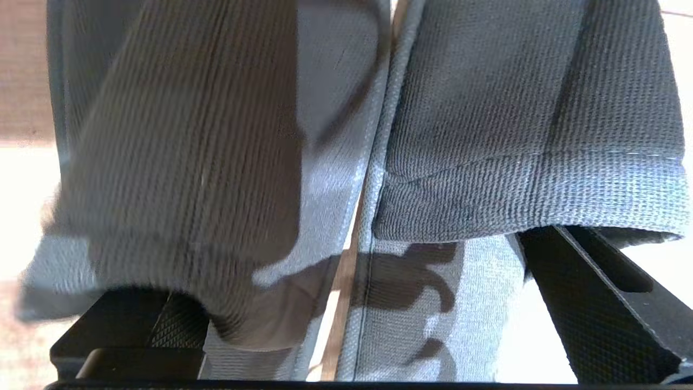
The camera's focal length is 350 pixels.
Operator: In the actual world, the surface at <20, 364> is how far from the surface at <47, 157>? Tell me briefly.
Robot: Just about 7.6 centimetres.
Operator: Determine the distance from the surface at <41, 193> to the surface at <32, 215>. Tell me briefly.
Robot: Best guess: 0.8 centimetres.
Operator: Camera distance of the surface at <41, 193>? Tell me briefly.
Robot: Roughly 11.0 centimetres.
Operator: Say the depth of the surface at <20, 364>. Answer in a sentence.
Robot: The surface at <20, 364> sits about 12.1 centimetres away.
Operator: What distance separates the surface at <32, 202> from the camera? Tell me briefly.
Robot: About 10.9 centimetres.
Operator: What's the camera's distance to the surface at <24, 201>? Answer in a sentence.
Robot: I'd say 10.9 centimetres.
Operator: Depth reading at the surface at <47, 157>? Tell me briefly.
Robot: Maybe 10.8 centimetres.
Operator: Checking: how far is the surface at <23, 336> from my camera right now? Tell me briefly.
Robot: 11.9 centimetres from the camera.
